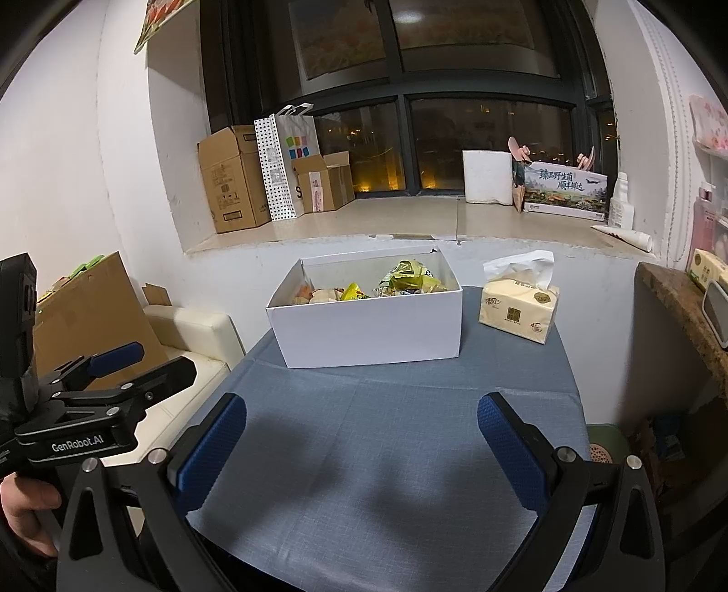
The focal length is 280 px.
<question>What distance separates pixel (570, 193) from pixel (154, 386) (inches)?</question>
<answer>~38.7 inches</answer>
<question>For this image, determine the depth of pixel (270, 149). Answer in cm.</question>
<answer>~84.6 centimeters</answer>
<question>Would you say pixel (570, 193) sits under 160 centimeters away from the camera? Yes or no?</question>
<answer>Yes</answer>
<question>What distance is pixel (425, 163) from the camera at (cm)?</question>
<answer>~100.9 centimeters</answer>
